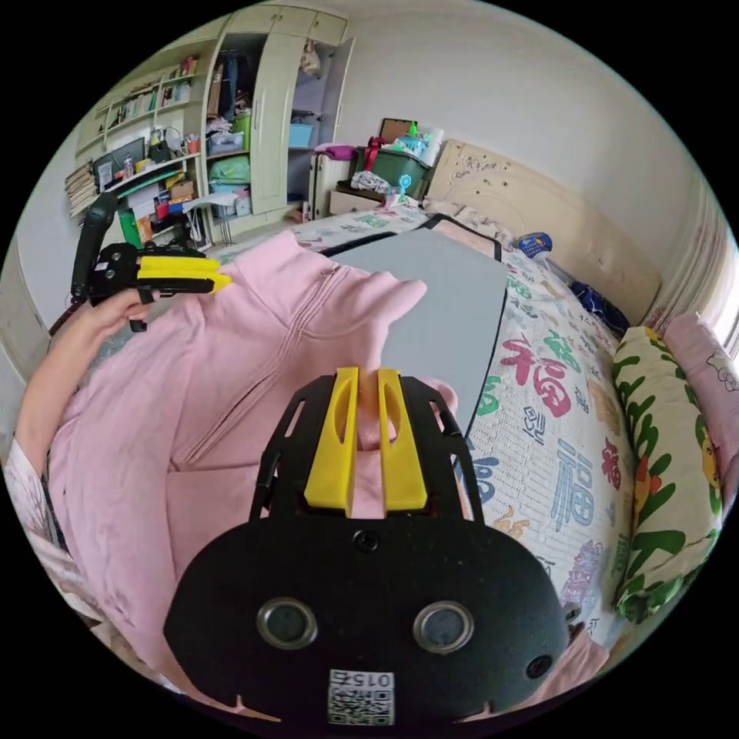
How far is the point at 544,306 from where the picture was taken? Reply in plain English. The point at 544,306 is at a depth of 0.734 metres.
Depth to the point at 362,182, please. Reply in plain English. In this image, the depth of the point at 362,182 is roughly 1.420 metres.
how far away is the point at 395,213 from the camera in this shot
Reply in plain English. From the viewpoint of this photo, the point at 395,213 is 1.185 metres away.
How far into the scene is the point at 191,439, counting from the camera? Reply in plain English. The distance from the camera to the point at 191,439 is 0.226 metres.
How far away from the viewer does the point at 407,265 sit? Reply in plain English. Seen from the camera, the point at 407,265 lies at a depth of 0.650 metres.
Is the point at 267,221 less than 3.7 metres out from the lens? Yes.
